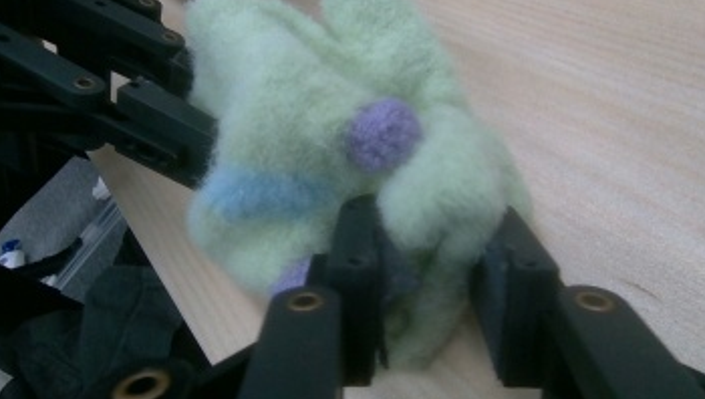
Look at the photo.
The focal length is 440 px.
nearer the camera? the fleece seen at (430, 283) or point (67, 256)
the fleece seen at (430, 283)

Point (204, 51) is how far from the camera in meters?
0.108 metres

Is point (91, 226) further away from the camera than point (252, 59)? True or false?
true

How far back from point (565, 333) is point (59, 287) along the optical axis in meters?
1.205 metres

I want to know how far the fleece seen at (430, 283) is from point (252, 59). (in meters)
0.060 metres

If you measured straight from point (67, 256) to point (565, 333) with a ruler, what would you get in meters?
1.519 metres

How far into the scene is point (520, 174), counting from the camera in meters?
0.119 metres

